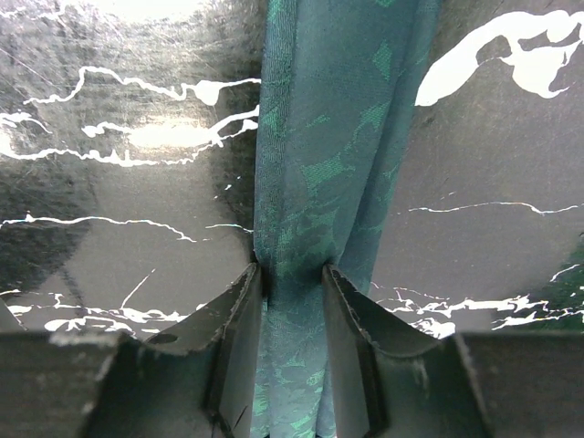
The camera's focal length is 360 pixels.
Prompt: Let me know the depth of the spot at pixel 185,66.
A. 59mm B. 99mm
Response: B.

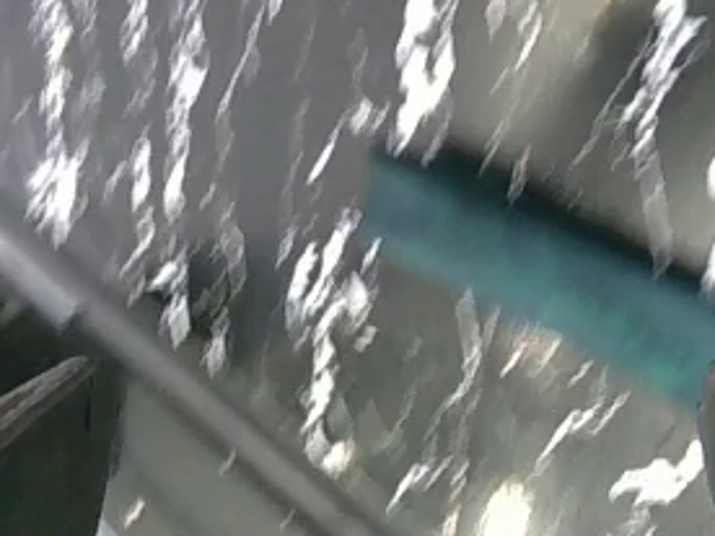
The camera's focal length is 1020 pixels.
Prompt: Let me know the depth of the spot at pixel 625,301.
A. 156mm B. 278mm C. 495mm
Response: B.

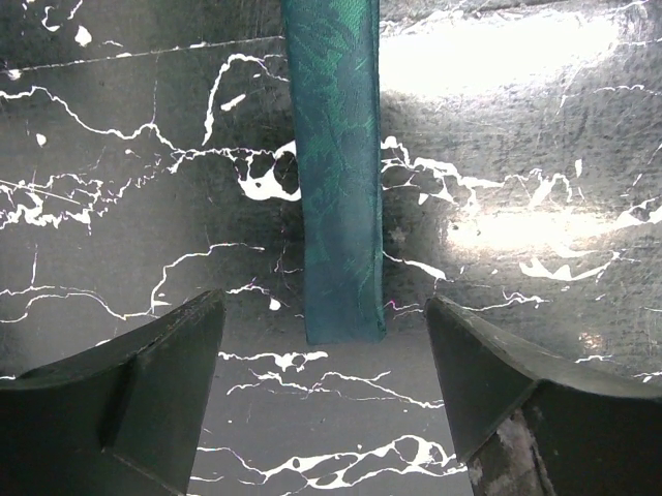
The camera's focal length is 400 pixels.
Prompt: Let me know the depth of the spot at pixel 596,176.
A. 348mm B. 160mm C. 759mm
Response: B.

